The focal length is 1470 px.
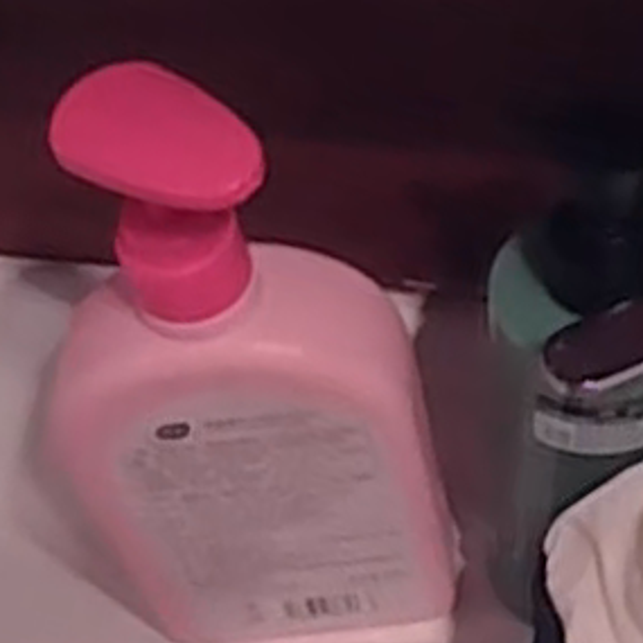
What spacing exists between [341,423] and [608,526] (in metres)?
0.080

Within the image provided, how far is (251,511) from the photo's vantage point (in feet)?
1.462

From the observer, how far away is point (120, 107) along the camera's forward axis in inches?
13.56

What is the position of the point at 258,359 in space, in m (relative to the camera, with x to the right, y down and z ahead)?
(-0.016, 0.010, 0.395)

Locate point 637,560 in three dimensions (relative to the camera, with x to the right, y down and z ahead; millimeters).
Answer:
(86, 66, 395)

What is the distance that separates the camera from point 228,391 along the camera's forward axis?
1.321 feet

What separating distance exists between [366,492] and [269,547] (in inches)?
1.83

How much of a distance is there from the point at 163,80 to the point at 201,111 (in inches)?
0.59

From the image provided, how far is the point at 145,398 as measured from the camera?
0.406 meters

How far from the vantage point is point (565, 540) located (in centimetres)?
41.1

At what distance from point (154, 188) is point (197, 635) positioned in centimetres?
22.4

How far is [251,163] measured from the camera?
0.331 meters

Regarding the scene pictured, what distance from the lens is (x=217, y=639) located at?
50.7 cm

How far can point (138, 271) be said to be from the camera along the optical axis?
0.376 metres

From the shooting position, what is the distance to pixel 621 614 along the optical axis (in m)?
0.395

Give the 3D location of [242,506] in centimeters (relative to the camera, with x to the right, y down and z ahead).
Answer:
(-2.3, 5.5, 44.4)
